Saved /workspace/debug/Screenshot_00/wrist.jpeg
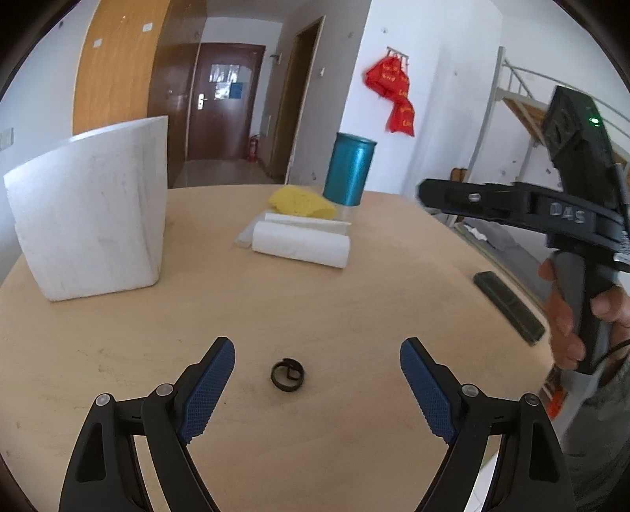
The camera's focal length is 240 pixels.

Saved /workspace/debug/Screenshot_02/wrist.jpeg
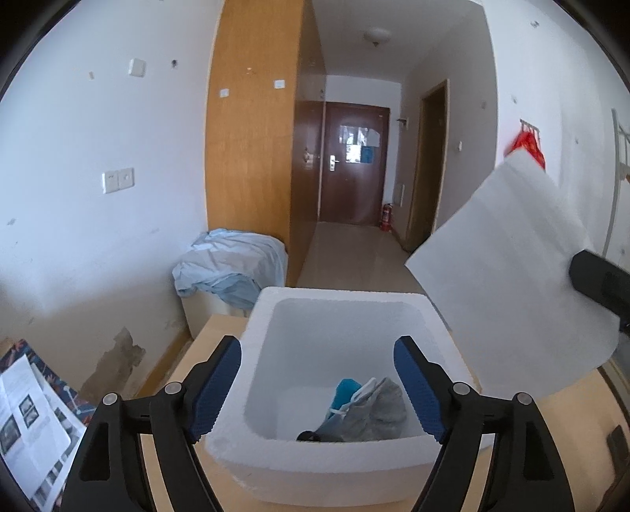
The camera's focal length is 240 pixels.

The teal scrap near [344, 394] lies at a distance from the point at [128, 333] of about 1.08 m.
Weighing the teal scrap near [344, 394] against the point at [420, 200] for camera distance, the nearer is the teal scrap near [344, 394].
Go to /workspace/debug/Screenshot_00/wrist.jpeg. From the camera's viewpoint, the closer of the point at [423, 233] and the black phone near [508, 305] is the black phone near [508, 305].
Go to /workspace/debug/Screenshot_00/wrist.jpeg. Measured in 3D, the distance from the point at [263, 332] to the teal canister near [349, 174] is 0.36 m.
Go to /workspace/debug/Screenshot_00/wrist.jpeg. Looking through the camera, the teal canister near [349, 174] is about 0.44 m away.
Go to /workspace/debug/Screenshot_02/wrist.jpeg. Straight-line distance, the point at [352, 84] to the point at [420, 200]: 2.21 m.
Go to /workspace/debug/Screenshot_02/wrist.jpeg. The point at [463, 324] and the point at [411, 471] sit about 0.09 m from each other.
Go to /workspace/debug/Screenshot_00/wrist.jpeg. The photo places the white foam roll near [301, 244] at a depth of 0.27 m.
